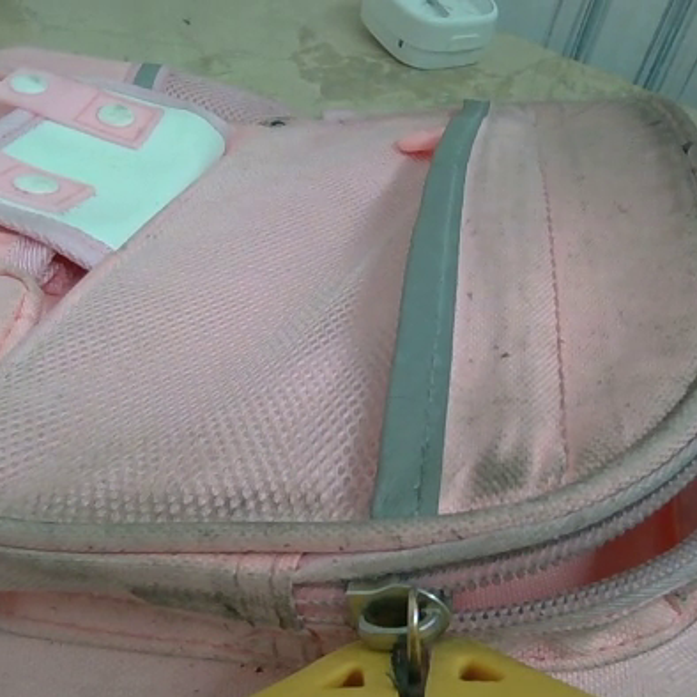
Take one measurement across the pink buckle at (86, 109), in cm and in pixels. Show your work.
True size ≈ 5.6 cm
Edge pixels: (2, 82), (152, 130)
Size in the image = √((152 − 2)² + (130 − 82)²) = 157 px
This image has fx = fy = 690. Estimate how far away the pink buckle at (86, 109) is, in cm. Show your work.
Distance = focal length × true size / size in the image = 690 × 5.6 / 157 = 24.6 cm
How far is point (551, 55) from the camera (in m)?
0.596
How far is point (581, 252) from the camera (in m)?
0.140
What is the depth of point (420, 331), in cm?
12.4
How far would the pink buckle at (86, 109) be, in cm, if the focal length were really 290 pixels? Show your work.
Distance = focal length × true size / size in the image = 290 × 5.6 / 157 = 10.3 cm
